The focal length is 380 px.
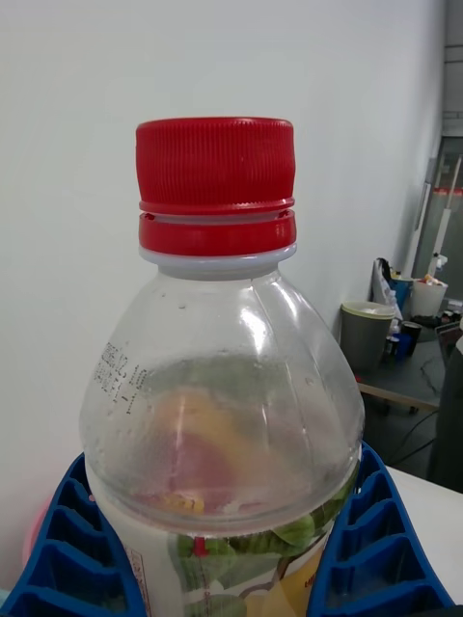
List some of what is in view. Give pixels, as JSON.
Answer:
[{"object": "bottle", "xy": [222, 387]}]

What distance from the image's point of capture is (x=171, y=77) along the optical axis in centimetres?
41.2

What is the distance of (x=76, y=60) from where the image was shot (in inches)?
12.25

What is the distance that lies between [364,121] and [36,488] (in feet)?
4.341

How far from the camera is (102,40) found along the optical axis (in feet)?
1.076

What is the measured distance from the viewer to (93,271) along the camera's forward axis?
1.228 feet

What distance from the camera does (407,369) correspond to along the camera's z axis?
5.043 feet

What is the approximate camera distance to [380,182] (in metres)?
1.720

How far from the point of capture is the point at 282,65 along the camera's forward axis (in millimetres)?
638

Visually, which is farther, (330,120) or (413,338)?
(413,338)

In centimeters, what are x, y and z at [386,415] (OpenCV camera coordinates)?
(105.6, 71.5, 255.5)

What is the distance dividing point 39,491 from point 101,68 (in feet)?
1.321

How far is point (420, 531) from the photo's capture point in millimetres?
602

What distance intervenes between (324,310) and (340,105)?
0.618 metres

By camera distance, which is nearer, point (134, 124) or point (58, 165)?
point (58, 165)

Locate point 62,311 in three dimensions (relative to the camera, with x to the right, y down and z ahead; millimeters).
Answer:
(-157, 1, 352)

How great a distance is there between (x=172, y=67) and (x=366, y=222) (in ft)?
4.473

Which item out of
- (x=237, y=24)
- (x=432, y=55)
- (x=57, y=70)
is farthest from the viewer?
(x=432, y=55)
